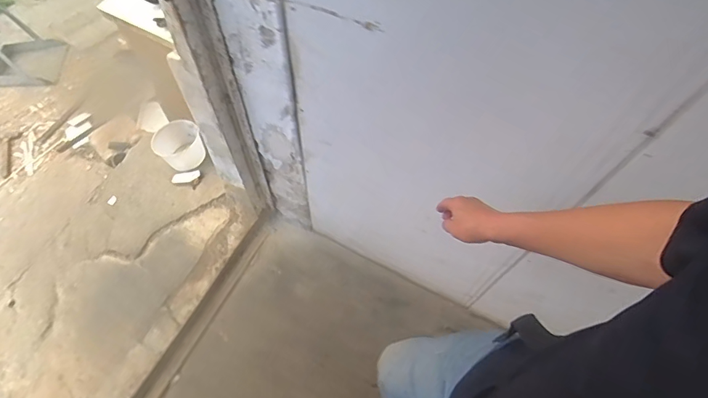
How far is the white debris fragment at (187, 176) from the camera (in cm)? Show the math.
Edge pixels: (171, 180), (201, 175)
True size ~ 11.9 cm
Size in the image = sqrt((201 - 171)**2 + (180 - 175)**2) = 30 px
Focal length ~ 420 px
Distance from the camera = focal length * true size / size in the image = 420 * 11.9 / 30 = 166.6 cm
